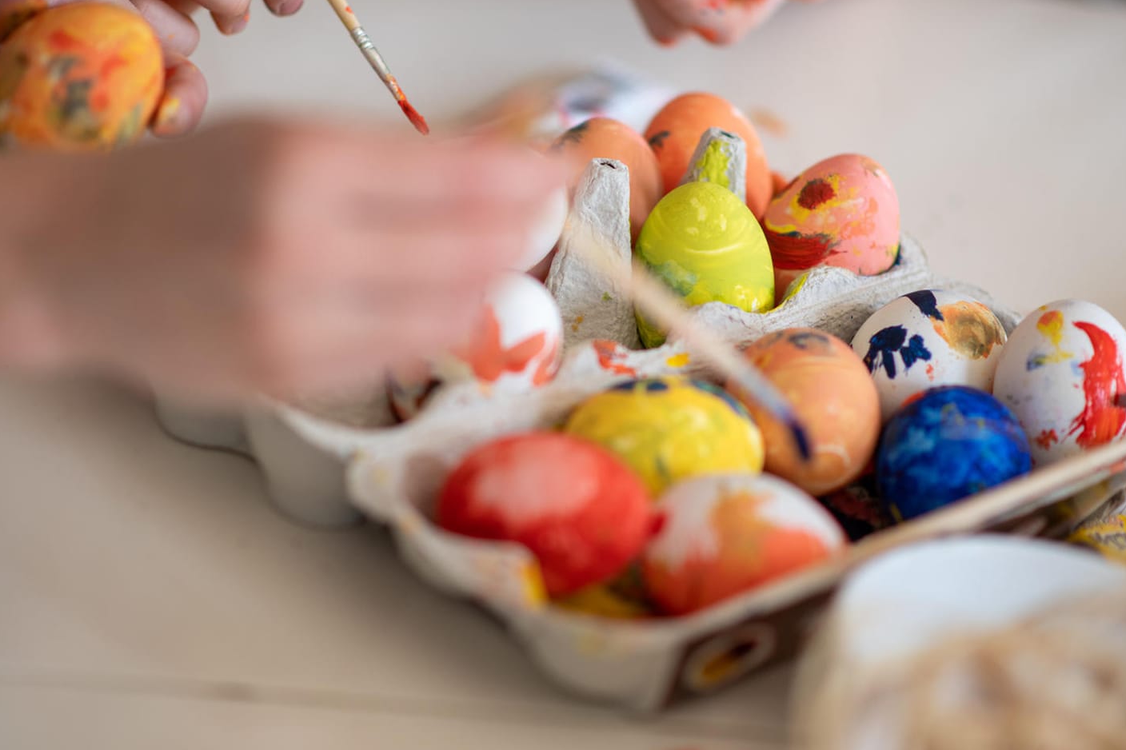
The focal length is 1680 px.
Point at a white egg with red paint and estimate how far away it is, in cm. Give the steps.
Pixel: (493, 349)
Edges: (393, 408), (558, 309)
Size in the image = sqrt((558 - 393)**2 + (408 - 309)**2) = 192 px
True size ~ 5.2 cm
Depth = focal length * true size / size in the image = 1680 * 5.2 / 192 = 45.5 cm
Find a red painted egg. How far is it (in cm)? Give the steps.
Pixel: (552, 507)
Edges: (449, 476), (648, 536)
Size in the image = sqrt((648 - 449)**2 + (536 - 476)**2) = 208 px
True size ~ 5.1 cm
Depth = focal length * true size / size in the image = 1680 * 5.1 / 208 = 41.2 cm
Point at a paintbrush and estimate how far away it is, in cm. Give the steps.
Pixel: (688, 331)
Edges: (574, 220), (810, 440)
Size in the image = sqrt((810 - 574)**2 + (440 - 220)**2) = 323 px
True size ~ 8.4 cm
Depth = focal length * true size / size in the image = 1680 * 8.4 / 323 = 43.7 cm
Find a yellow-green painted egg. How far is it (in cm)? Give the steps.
Pixel: (670, 429)
Edges: (572, 416), (763, 444)
Size in the image = sqrt((763 - 572)**2 + (444 - 416)**2) = 193 px
True size ~ 5.0 cm
Depth = focal length * true size / size in the image = 1680 * 5.0 / 193 = 43.5 cm
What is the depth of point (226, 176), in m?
0.388
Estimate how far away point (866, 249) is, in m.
0.527
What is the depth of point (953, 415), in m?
0.447
